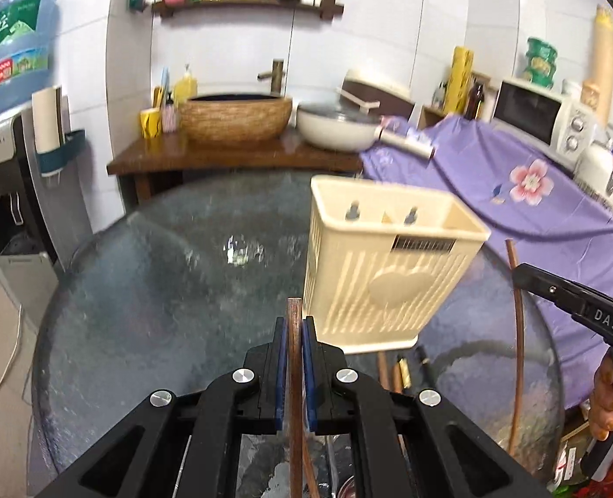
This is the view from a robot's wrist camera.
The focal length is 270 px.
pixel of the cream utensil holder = [377, 267]
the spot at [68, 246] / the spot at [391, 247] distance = 93.8cm.
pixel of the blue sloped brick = No blue sloped brick visible.
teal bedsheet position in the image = Teal bedsheet not visible.
